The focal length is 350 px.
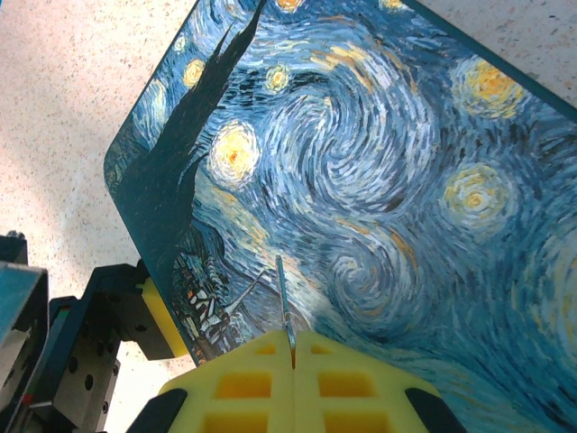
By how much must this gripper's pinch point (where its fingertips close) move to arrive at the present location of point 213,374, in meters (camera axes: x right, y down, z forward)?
(-0.017, -0.004, -0.024)

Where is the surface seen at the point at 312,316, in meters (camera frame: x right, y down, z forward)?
(0.006, 0.027, 0.100)

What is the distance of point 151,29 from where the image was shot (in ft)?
0.903

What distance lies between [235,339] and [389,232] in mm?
62

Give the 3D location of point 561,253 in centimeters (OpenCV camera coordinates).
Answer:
(5.5, 0.7, 7.1)

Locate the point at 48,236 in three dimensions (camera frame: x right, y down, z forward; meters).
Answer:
(-0.239, 0.017, 0.346)

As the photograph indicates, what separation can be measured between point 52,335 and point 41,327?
3.1 cm

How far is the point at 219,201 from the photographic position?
12.3 centimetres

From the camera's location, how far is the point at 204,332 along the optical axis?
12.3 centimetres

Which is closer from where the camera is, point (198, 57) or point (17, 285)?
point (17, 285)

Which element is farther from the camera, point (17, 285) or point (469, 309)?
point (17, 285)

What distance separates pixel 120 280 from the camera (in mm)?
172

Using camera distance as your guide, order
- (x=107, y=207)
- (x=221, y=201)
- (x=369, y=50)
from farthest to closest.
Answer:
(x=107, y=207) > (x=221, y=201) > (x=369, y=50)

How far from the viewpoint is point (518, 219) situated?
7.6 centimetres

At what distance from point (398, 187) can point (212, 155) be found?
0.067 metres

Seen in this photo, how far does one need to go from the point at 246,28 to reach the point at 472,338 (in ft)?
0.377

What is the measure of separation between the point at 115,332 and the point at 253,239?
118mm

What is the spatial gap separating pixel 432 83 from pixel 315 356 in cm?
7.0

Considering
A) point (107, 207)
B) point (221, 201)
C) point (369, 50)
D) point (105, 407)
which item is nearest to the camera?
point (369, 50)

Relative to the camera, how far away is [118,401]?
0.269m

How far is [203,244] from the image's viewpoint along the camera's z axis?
0.413ft

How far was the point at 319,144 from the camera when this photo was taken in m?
0.102

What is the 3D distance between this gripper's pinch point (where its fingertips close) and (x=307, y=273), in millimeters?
22

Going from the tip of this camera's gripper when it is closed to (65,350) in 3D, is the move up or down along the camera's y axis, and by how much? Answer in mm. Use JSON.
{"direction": "down", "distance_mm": 18}

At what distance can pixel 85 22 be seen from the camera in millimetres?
332

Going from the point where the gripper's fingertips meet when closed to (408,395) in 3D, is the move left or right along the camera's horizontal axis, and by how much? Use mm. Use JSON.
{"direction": "right", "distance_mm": 19}

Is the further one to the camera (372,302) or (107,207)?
(107,207)
